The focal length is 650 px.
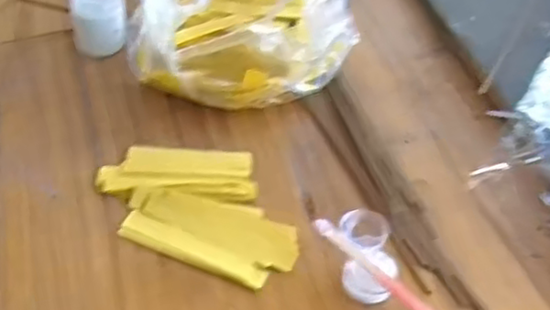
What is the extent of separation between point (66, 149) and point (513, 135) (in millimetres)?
395

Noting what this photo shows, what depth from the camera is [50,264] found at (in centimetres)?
49.9

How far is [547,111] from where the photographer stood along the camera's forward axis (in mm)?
621

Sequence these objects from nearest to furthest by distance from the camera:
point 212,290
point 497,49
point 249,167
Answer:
point 212,290 < point 249,167 < point 497,49

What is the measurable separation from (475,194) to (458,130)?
76mm

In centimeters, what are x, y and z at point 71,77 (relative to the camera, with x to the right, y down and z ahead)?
(-21.2, -8.1, 64.7)

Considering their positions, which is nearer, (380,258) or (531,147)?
(380,258)

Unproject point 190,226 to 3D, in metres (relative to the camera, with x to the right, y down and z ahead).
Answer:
(-0.072, 0.060, 0.538)

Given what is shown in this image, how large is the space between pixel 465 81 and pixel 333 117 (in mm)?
146

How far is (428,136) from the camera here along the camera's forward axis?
0.637 metres

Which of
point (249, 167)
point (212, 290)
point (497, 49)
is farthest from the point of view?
point (497, 49)

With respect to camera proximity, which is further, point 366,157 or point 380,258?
point 366,157

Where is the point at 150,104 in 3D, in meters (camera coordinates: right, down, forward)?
(-0.124, -0.051, 0.633)

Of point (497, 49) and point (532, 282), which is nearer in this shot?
point (532, 282)

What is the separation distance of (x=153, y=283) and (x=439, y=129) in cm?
30.9

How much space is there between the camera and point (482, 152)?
2.053 ft

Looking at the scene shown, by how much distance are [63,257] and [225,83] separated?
22.1cm

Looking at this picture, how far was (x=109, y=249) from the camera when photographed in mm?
517

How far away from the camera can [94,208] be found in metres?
0.541

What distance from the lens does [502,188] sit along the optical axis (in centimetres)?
59.5

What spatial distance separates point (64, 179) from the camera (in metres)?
0.557

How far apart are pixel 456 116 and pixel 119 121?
320mm

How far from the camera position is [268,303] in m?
0.502
